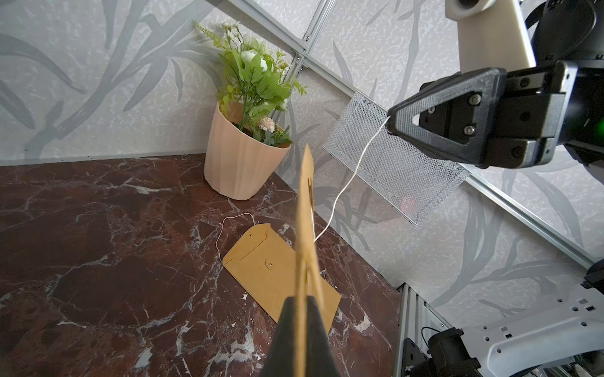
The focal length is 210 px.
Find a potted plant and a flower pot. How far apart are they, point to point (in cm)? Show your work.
Potted plant: at (248, 143), depth ≈ 46.1 cm
Flower pot: at (242, 161), depth ≈ 48.7 cm
Gap across the image ≈ 4.0 cm
Depth gap = 48.7 − 46.1 = 2.6 cm
Total distance = √(gap across the image² + depth gap²) = √(4.0² + 2.6²) = 4.8 cm
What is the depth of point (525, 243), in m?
0.552
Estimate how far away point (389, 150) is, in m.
0.615
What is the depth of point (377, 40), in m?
0.645
